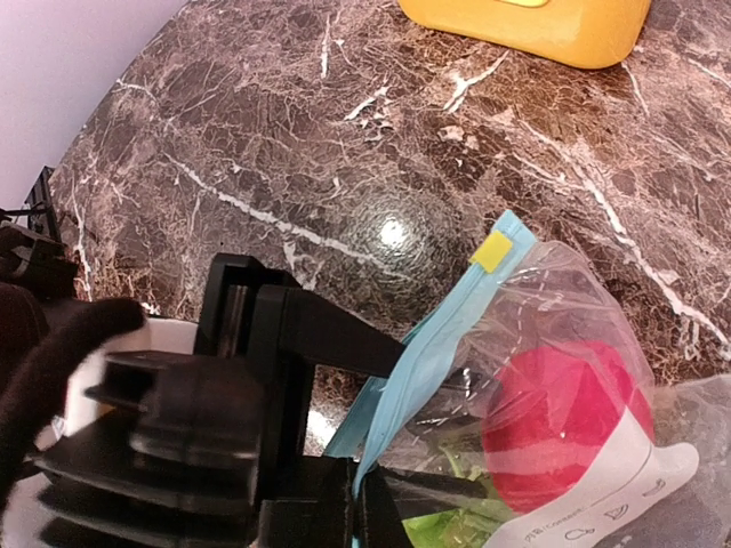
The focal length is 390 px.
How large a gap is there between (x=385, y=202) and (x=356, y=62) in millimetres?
131

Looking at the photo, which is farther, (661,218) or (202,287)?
(202,287)

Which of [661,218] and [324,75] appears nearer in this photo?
[661,218]

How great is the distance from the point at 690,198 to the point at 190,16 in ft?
1.907

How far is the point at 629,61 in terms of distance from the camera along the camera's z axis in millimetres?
197

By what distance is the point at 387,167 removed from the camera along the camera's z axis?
0.244m

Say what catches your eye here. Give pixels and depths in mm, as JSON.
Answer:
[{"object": "red round fruit", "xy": [560, 424], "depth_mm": 117}]

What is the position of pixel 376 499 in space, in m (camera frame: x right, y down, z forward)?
(0.004, 0.046, 0.072)

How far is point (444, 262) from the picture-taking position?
215 millimetres

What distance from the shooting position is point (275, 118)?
0.293 meters

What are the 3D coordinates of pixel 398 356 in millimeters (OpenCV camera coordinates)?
(13, 25, 116)

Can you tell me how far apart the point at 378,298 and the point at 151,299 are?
19.7 cm

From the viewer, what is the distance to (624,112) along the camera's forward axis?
192 mm

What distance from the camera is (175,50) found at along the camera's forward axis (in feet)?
1.324

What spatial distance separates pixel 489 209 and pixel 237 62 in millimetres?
290

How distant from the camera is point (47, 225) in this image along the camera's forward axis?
16.18 inches

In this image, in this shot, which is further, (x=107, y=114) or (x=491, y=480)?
(x=107, y=114)

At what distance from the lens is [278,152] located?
0.282 metres
